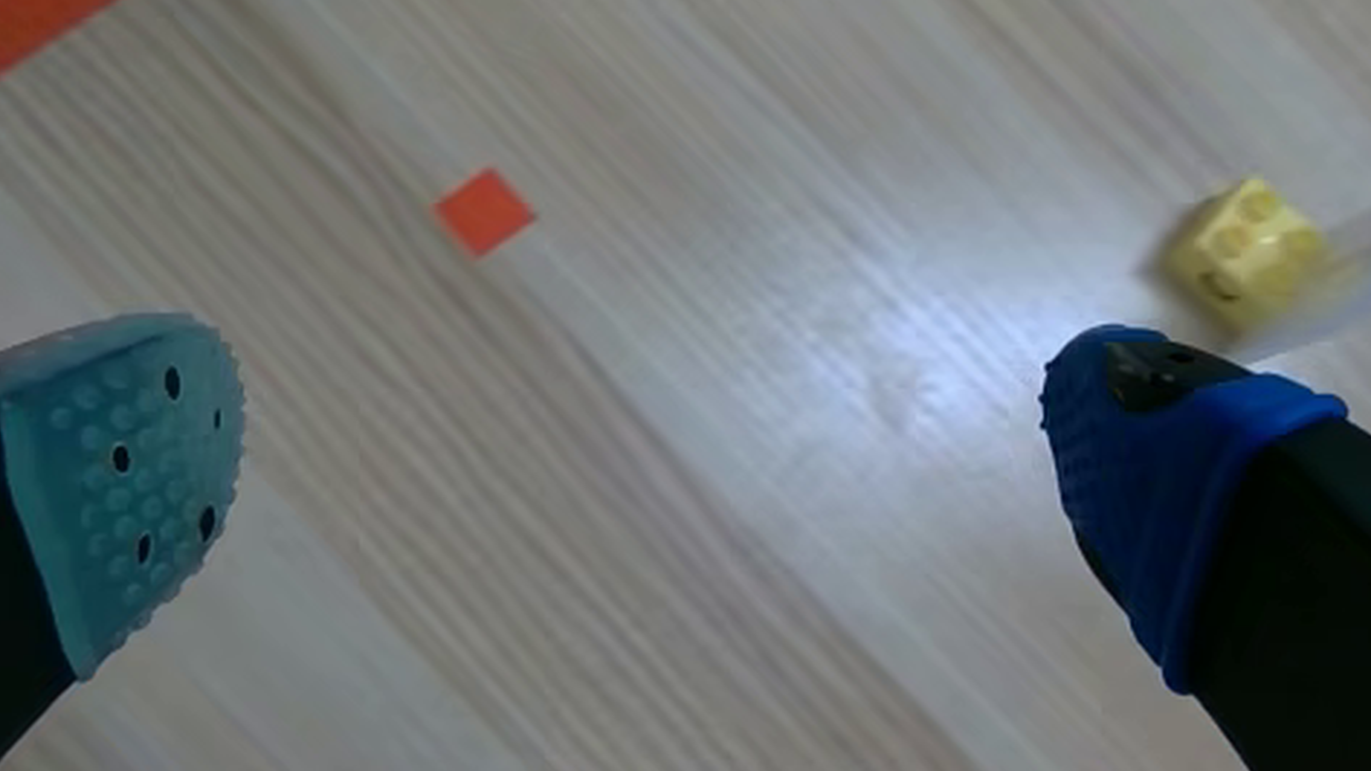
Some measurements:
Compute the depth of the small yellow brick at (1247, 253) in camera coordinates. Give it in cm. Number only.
34.3

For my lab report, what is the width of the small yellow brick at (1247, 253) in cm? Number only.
3.8

